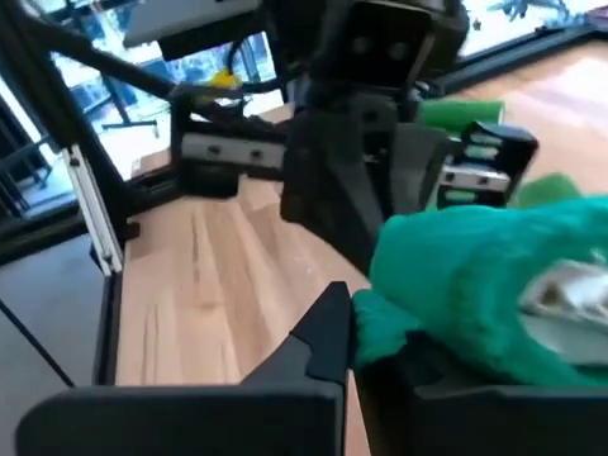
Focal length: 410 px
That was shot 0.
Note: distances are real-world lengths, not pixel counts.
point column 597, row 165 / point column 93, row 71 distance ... 59 centimetres
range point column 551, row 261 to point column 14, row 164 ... 296 centimetres
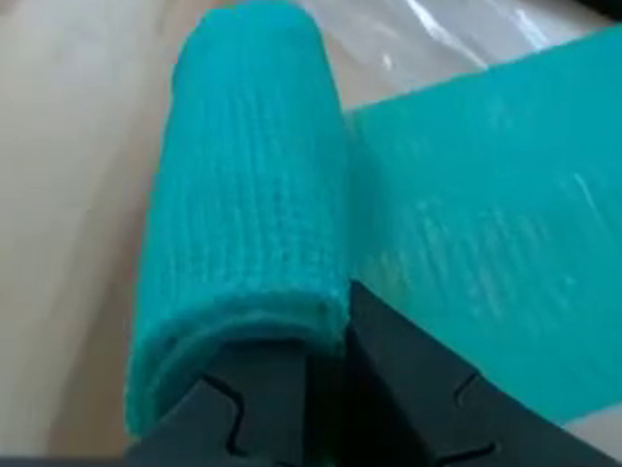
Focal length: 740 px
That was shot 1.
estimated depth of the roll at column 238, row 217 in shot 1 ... 9 centimetres
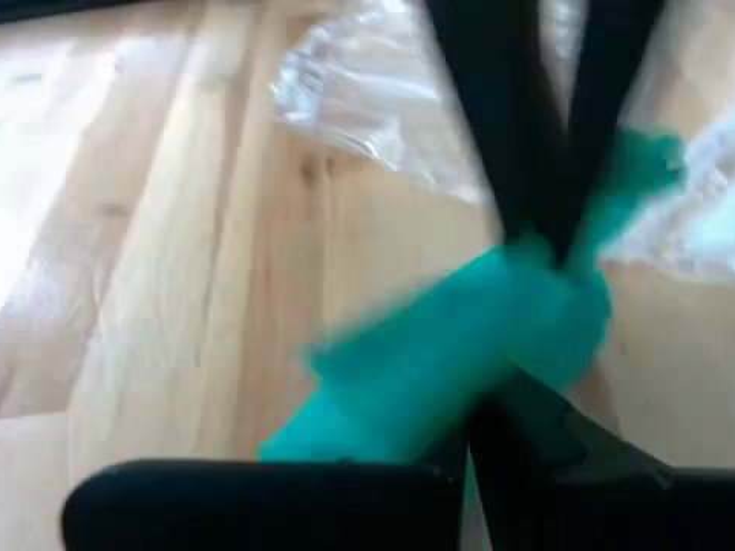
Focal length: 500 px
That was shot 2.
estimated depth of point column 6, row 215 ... 25 centimetres
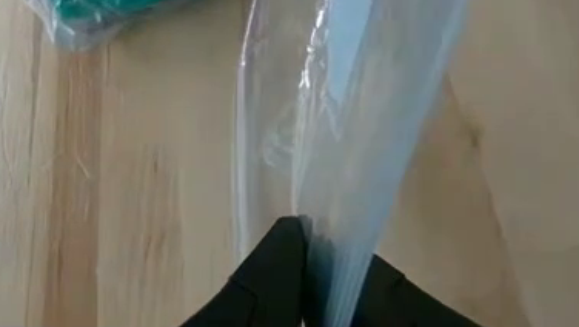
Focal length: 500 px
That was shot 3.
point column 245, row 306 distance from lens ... 7 centimetres
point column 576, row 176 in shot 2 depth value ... 6 centimetres
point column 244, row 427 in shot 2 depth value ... 16 centimetres
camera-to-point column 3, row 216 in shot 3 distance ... 25 centimetres
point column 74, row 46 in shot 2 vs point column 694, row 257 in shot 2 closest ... point column 694, row 257 in shot 2
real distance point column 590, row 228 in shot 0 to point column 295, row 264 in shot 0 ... 32 centimetres
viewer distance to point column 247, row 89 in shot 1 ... 12 centimetres
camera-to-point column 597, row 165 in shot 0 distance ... 39 centimetres
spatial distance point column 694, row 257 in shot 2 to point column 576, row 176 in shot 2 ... 14 centimetres
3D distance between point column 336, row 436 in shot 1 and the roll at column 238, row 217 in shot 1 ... 3 centimetres
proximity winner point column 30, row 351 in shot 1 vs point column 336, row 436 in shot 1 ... point column 336, row 436 in shot 1
